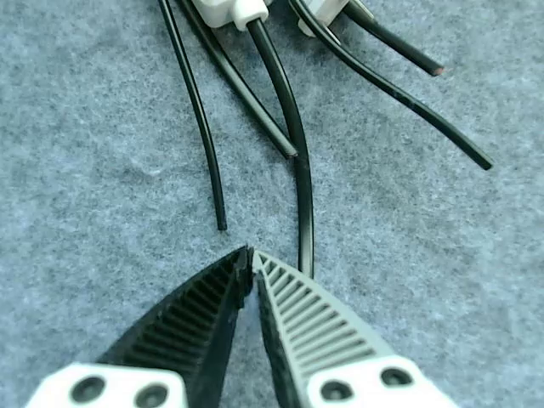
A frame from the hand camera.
Range to the spot at (374,310)?
(1) 130 mm
(2) 193 mm
(3) 287 mm
(1) 130 mm
I'd like the distance from the camera to the spot at (337,121).
(1) 67 mm
(2) 133 mm
(2) 133 mm
If you measured straight from the spot at (96,56) to the spot at (238,159) with a ruler, what would you get?
(1) 7 mm
(2) 29 mm
(3) 15 mm
(4) 60 mm
(4) 60 mm
Depth to the spot at (96,56), please.
(1) 132 mm
(2) 39 mm
(3) 71 mm
(4) 244 mm
(1) 132 mm
Tell me the distance between the spot at (374,310) and the spot at (337,121).
(1) 47 mm
(2) 66 mm
(3) 33 mm
(4) 23 mm
(2) 66 mm
What depth does the camera see the spot at (424,62) at?
(1) 185 mm
(2) 117 mm
(3) 74 mm
(4) 47 mm
(2) 117 mm
